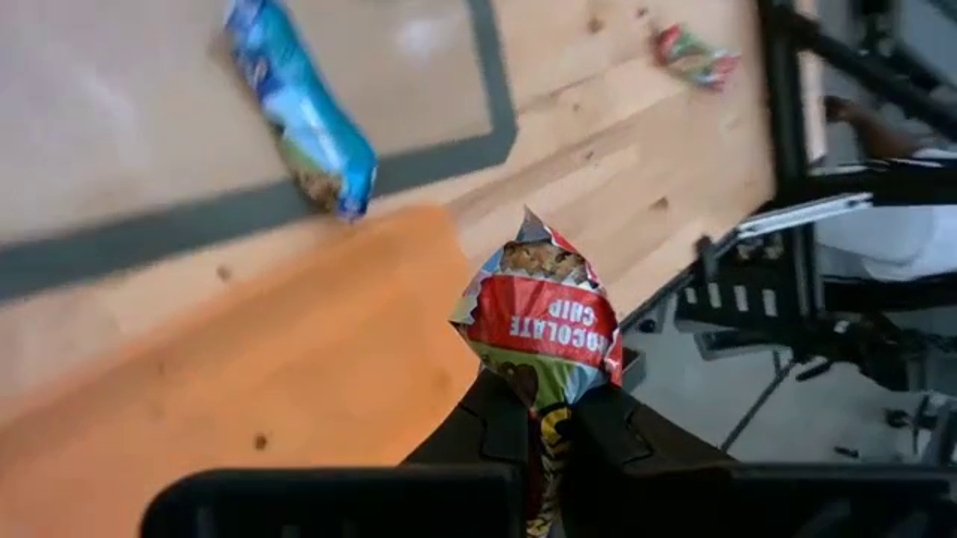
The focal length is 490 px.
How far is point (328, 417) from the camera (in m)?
0.31
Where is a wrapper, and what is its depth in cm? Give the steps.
Location: (323, 144)
Edge pixels: (272, 124), (327, 89)
Span in the image = √((327 - 272)² + (124 - 89)²) = 65 px
Real span ≈ 3.6 cm
Depth = focal length × real span / span in the image = 490 × 3.6 / 65 = 27.1 cm
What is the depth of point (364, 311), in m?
0.32
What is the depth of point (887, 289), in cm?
107.3
